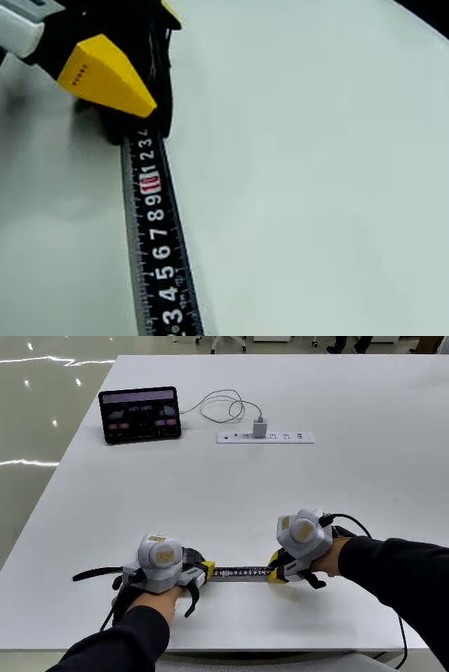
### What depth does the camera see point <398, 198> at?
0.181 metres

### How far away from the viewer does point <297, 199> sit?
0.174 metres

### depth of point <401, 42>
0.328 metres

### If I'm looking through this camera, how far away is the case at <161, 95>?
0.167 metres

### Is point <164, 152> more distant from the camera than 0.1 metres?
Yes

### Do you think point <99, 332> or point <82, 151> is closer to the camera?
Point <99, 332>

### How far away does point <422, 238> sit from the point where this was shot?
0.164 metres

